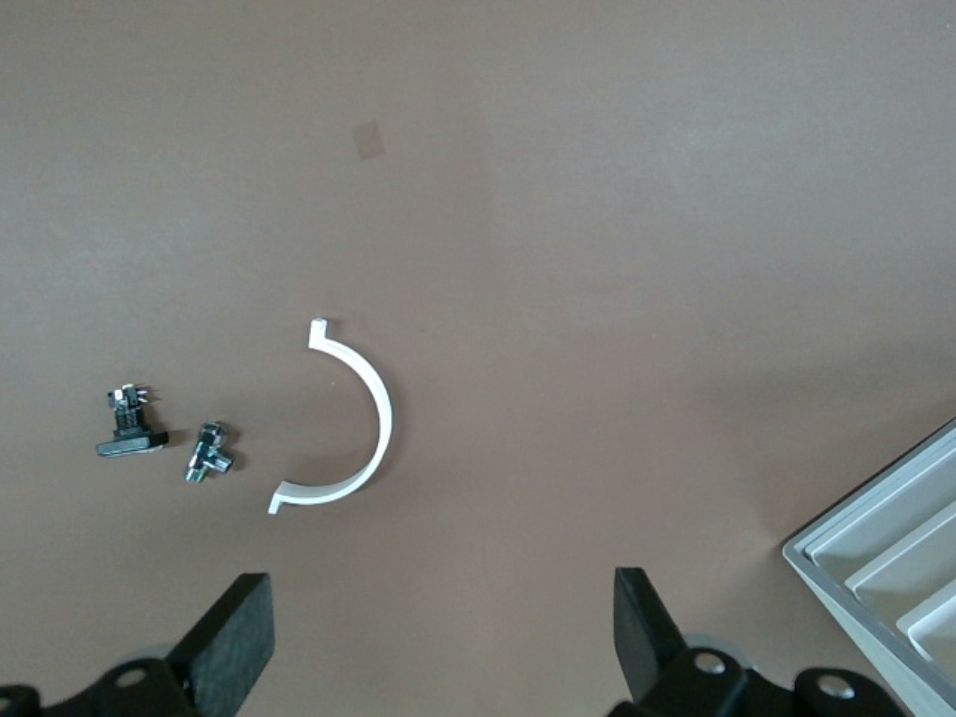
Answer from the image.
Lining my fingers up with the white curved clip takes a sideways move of 6.7 inches to the left.
